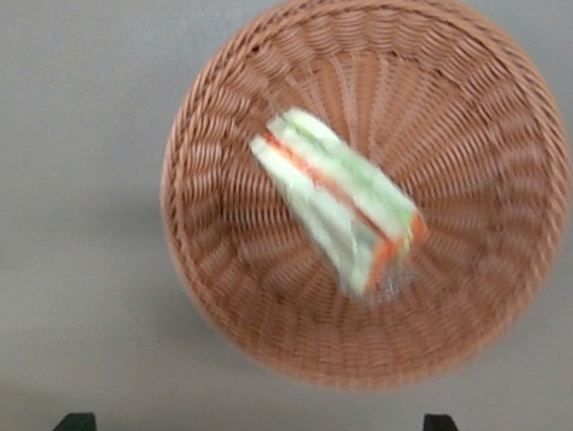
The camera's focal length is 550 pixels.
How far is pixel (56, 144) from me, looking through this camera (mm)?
450 millimeters
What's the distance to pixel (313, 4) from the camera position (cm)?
36.9 centimeters
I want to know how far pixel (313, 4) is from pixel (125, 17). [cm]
15.2 centimeters
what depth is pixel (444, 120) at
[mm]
423 millimeters
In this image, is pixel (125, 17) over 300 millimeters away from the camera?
yes
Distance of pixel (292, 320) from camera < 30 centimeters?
no
